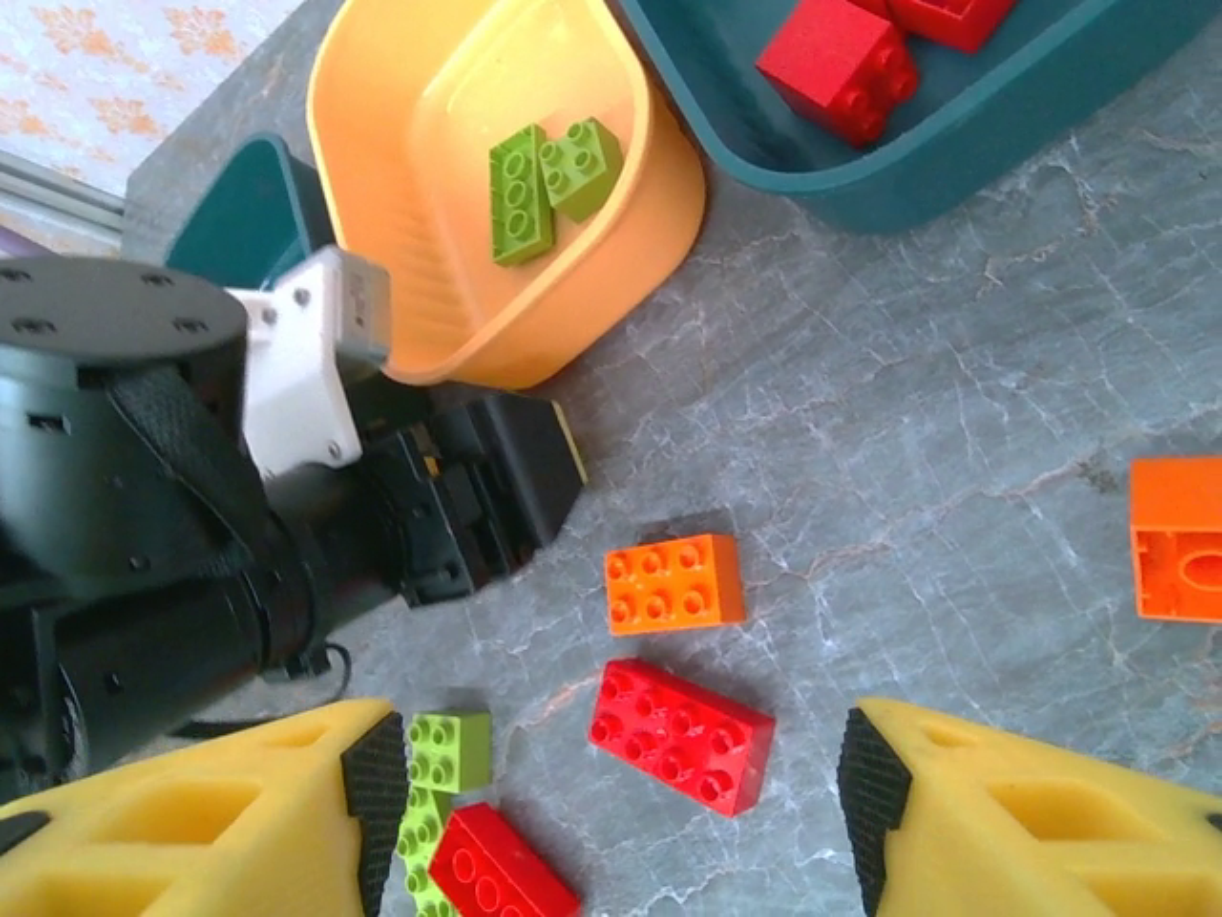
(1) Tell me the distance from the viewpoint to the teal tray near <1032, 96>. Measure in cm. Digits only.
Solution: 19.8
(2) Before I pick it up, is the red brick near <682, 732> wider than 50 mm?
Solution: No
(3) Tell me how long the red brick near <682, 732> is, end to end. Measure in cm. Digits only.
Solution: 6.5
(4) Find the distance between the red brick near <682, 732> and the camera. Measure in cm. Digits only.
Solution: 25.6
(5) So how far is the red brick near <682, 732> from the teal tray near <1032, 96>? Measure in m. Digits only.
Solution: 0.219
